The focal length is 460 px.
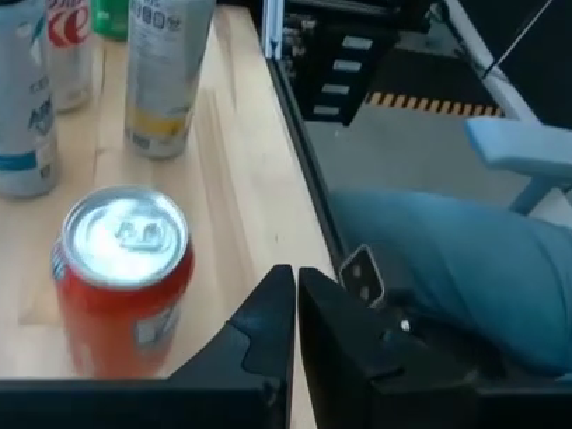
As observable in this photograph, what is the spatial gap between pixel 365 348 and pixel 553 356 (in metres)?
0.620

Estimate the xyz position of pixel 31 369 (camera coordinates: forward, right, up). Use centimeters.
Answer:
(26.1, -15.2, -9.2)

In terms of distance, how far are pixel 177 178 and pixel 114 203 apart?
0.178 m

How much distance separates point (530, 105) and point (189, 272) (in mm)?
2603

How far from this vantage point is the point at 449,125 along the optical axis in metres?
2.219

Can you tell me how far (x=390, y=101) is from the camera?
87.19 inches

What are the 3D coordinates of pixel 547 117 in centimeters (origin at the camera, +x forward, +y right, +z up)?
(228.7, 127.2, 47.8)

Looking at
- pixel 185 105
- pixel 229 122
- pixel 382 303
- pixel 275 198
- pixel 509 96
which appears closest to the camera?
pixel 382 303

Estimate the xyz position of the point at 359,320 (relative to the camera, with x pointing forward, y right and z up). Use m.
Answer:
(0.077, 0.012, -0.018)

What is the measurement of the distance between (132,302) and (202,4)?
20.3 cm

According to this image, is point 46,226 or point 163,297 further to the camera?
point 46,226

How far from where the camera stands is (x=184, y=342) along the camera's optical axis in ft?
0.984

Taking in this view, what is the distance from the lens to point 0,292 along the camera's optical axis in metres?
0.280

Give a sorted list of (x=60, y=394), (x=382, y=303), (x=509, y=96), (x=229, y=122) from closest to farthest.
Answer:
1. (x=60, y=394)
2. (x=382, y=303)
3. (x=229, y=122)
4. (x=509, y=96)

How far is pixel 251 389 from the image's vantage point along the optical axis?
35 mm

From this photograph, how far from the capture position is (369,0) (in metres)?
0.675

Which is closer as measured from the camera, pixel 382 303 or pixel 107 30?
pixel 382 303

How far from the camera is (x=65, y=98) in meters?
0.372

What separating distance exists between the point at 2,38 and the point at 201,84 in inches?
10.02

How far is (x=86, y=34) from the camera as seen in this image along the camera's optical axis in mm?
346

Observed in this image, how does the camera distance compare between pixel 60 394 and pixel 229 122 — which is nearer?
pixel 60 394

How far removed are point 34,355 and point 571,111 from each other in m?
2.459

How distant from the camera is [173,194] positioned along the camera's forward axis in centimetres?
37.1
